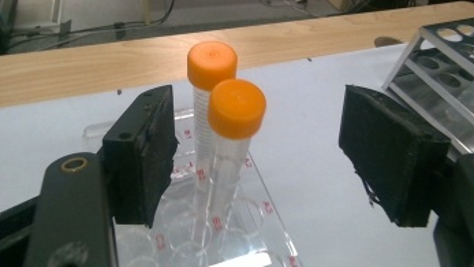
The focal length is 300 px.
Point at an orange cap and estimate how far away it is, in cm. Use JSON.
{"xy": [237, 107], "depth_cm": 10.3}
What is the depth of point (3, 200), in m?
0.19
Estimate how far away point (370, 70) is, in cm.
32.1
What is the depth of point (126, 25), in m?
1.50
